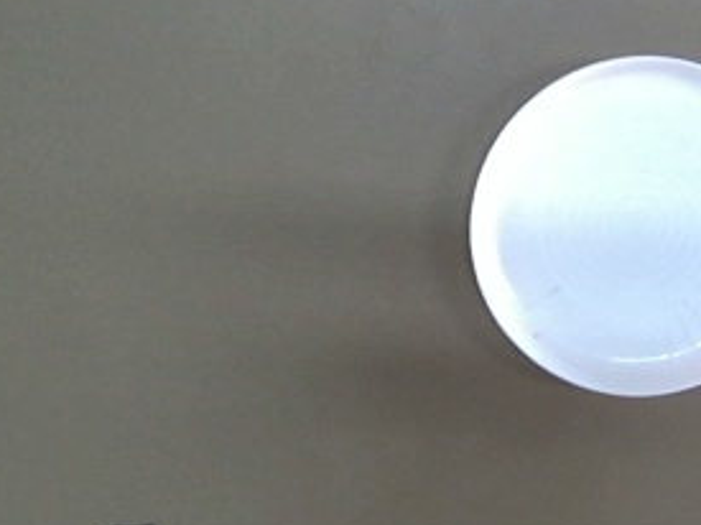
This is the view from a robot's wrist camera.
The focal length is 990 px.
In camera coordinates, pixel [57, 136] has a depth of 56 cm.
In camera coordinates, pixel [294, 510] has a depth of 59 cm.
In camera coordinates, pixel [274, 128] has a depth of 54 cm.
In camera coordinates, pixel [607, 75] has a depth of 51 cm.
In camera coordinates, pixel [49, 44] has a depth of 55 cm.
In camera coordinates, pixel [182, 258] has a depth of 56 cm.
